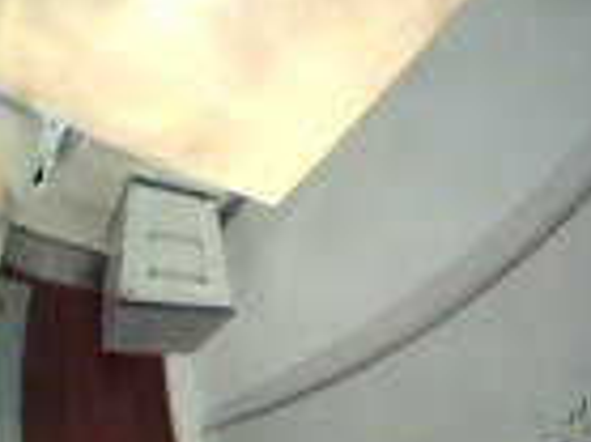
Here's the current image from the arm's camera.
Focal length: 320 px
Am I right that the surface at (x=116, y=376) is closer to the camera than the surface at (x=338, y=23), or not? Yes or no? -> No
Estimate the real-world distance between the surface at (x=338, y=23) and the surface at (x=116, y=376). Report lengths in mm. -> About 1503mm.
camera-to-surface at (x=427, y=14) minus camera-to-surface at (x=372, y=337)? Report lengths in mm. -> Around -551mm, I think.
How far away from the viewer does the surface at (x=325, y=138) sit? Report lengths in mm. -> Its depth is about 380mm.
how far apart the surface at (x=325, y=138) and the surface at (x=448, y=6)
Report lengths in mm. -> Around 215mm.
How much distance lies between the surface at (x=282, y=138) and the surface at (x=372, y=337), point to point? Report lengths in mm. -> Looks like 654mm.
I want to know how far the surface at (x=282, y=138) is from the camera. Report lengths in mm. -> Close to 360mm.
